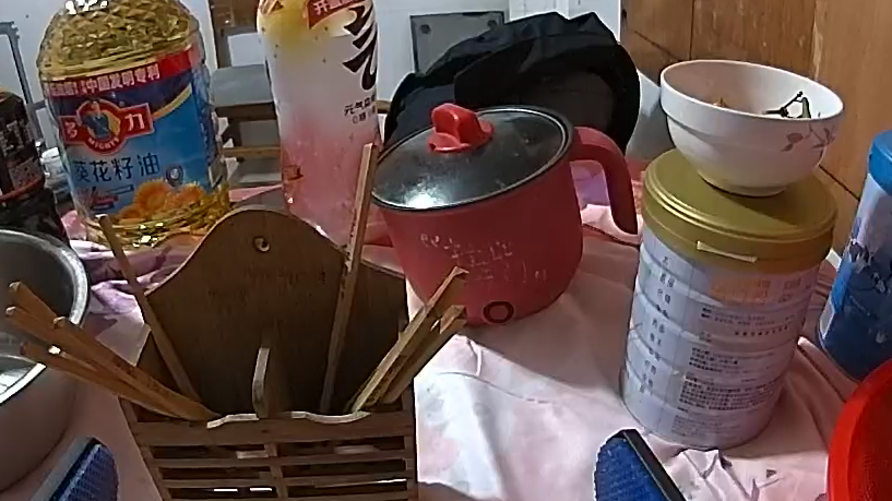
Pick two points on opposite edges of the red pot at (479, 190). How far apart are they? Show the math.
Actual size ~ 16.6 cm
Edge pixels: (431, 122), (570, 281)
Size in pixels = sqrt((570 - 431)**2 + (281 - 122)**2) = 211 px
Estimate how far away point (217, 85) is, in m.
2.412
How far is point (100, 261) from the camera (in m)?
0.644
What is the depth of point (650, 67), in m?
1.100
